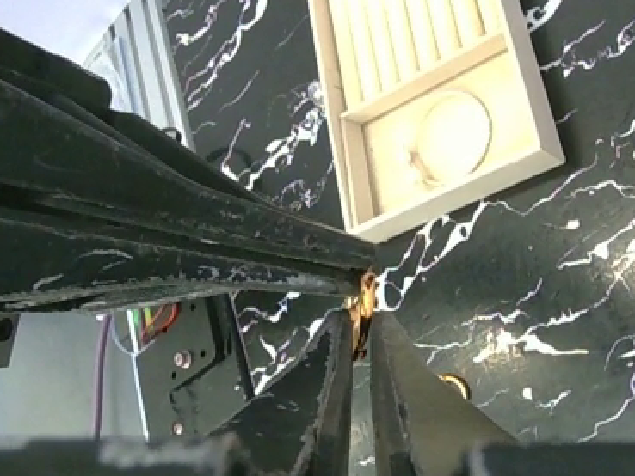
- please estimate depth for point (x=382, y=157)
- 43.1 centimeters
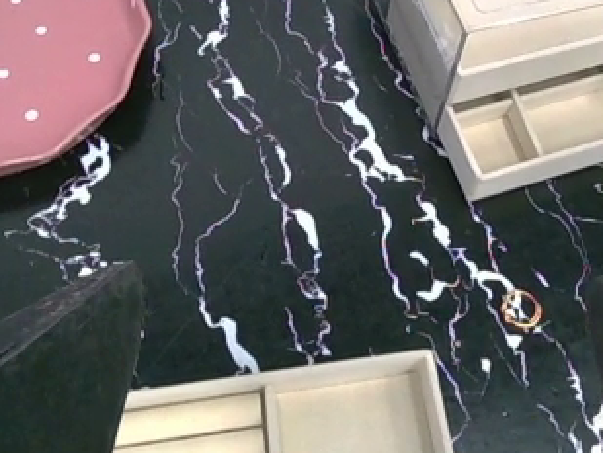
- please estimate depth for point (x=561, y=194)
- 43.4 centimeters
